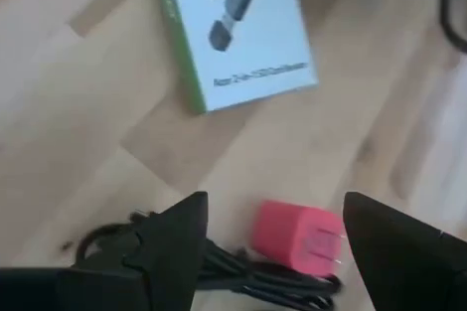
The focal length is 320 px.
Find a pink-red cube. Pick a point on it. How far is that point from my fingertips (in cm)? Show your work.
Where the fingertips would meet: pixel (278, 203), depth ≈ 10.9 cm
Pink-red cube: pixel (297, 236), depth ≈ 16.3 cm
Ahead = object depth − fingertip depth = 16.3 − 10.9 = 5.4 cm
Right of the fingertips ≈ 1.5 cm
Down from the fingertips ≈ 2.6 cm
Straight-line distance = √(ahead² + right² + down²) = √(5.4² + 1.5² + 2.6²) = 6.2 cm
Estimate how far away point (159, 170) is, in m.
0.16
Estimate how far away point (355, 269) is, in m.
0.24
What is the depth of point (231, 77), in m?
0.17
